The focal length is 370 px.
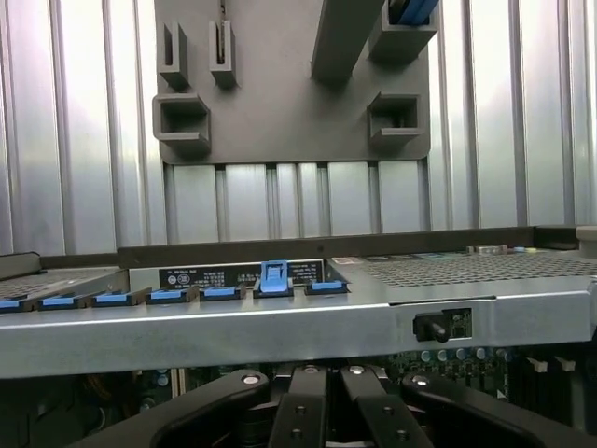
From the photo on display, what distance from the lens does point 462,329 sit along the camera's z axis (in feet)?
0.397

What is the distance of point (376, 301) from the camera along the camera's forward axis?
12.6cm

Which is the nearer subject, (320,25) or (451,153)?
(320,25)

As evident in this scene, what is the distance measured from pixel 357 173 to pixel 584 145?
0.186m

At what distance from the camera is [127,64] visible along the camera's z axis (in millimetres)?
284

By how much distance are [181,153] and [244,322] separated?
196 mm

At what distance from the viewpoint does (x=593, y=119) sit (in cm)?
29.3

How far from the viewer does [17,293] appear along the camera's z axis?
0.603ft

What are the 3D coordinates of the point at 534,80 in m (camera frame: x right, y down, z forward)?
(0.191, -0.119, 0.292)

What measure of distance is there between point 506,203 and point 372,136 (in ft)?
0.399

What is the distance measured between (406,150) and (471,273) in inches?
5.49

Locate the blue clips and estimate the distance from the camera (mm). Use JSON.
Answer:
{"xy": [168, 297], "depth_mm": 139}

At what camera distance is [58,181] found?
0.924ft

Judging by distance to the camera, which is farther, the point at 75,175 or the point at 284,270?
the point at 75,175

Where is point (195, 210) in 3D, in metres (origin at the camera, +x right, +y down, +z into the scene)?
(-0.079, -0.014, 0.285)

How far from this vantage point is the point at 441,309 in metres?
0.121

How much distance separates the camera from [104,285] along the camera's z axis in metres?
0.231

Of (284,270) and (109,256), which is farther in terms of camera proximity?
(109,256)
